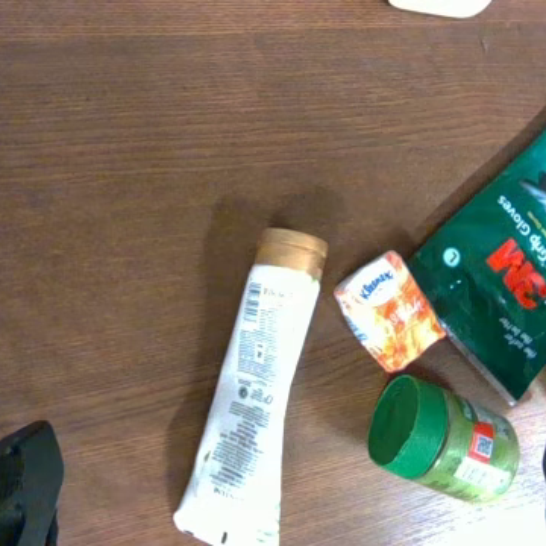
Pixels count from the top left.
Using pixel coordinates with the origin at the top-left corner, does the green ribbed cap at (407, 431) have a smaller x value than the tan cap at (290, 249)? no
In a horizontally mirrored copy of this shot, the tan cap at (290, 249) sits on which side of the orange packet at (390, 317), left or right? right
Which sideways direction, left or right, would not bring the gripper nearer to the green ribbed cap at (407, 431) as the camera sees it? left
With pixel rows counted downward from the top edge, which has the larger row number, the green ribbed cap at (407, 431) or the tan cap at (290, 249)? the green ribbed cap
